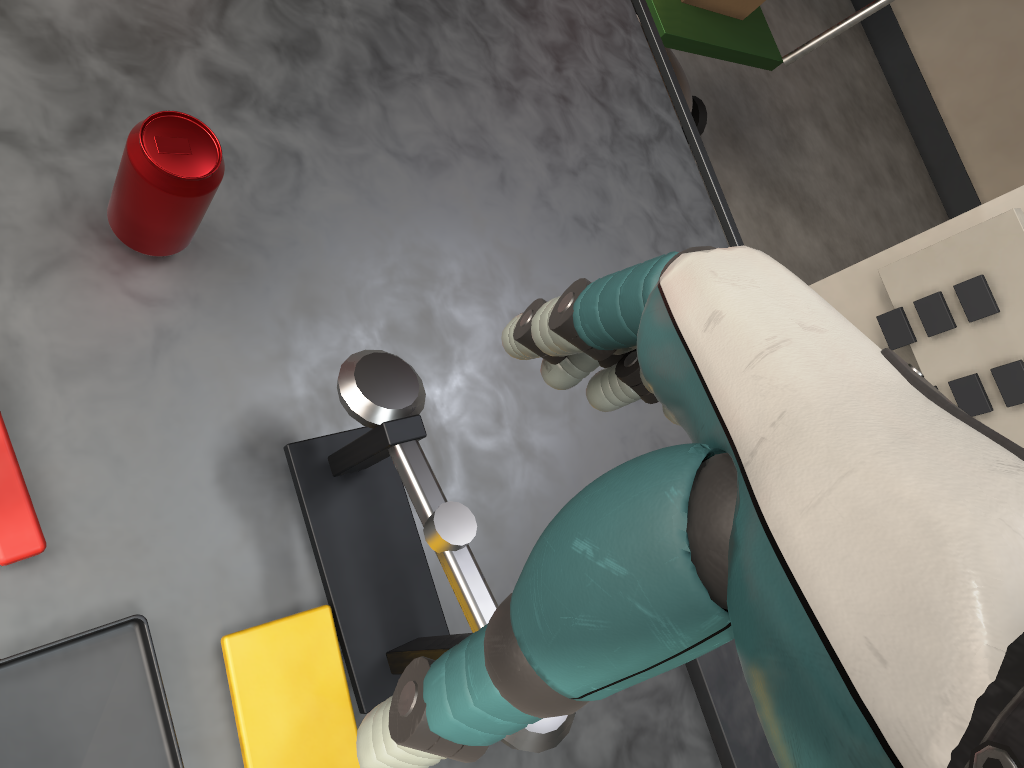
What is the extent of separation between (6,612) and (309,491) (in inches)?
8.98

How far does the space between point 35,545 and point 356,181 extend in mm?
468

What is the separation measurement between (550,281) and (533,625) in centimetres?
81.9

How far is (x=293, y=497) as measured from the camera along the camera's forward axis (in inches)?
25.00

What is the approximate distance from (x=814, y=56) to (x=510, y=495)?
159.63 inches

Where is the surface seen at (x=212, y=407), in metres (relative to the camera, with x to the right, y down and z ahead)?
(-0.259, 0.020, 0.619)

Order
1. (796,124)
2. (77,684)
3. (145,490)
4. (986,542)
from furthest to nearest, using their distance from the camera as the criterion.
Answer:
(796,124) > (145,490) > (77,684) > (986,542)

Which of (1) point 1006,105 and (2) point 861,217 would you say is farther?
(1) point 1006,105

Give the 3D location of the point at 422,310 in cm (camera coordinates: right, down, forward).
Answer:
(-9.8, -8.0, 78.2)

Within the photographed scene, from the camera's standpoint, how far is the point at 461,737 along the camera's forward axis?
0.136 meters

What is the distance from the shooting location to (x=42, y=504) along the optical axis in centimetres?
52.6

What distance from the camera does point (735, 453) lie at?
96 millimetres

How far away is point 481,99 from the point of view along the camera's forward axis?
0.946 metres

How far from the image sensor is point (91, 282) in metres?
0.594

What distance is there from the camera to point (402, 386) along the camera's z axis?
0.585m

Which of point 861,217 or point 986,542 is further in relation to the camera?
point 861,217

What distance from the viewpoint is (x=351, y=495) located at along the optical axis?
65.4 cm

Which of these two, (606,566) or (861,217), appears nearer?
(606,566)

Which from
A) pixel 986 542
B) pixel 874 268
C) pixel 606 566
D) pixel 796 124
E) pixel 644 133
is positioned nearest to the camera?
pixel 986 542

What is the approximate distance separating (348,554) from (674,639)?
57.3cm

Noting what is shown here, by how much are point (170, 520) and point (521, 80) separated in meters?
0.748

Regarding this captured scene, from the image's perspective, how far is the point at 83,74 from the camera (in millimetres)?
646

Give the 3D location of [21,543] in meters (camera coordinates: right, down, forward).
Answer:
(-0.340, 0.111, 0.497)
